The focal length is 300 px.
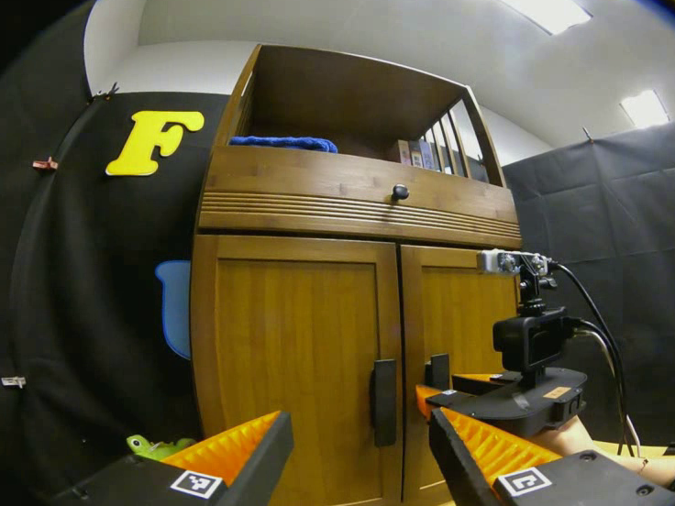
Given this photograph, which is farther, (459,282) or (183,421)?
(183,421)

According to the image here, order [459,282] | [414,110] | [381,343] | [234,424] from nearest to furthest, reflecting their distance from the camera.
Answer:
[234,424], [381,343], [459,282], [414,110]

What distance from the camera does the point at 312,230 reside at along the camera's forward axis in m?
0.394

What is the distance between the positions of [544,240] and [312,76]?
121.0cm

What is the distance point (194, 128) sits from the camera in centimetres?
80.2

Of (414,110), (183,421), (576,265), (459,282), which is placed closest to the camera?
(459,282)

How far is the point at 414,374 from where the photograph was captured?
1.247 ft

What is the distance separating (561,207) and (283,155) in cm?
128.2

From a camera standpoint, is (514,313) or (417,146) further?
(417,146)

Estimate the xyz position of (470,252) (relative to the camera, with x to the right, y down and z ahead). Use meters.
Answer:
(0.226, -0.004, 0.463)

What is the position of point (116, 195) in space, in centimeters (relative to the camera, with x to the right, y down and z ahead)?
(-64.1, -20.3, 66.3)

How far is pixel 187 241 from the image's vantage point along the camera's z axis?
2.373 feet

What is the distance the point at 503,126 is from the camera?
213.2cm

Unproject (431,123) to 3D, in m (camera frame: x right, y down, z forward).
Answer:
(0.291, -0.479, 0.824)

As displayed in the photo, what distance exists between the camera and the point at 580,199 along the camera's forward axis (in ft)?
3.212

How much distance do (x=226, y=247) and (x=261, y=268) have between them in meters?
0.055

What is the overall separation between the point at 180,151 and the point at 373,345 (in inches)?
32.75

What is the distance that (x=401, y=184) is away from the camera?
45.6cm

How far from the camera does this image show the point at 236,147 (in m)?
0.400

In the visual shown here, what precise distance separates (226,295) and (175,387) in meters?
0.521

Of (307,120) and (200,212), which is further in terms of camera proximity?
(307,120)

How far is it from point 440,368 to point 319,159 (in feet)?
1.279

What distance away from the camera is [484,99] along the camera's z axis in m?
2.042
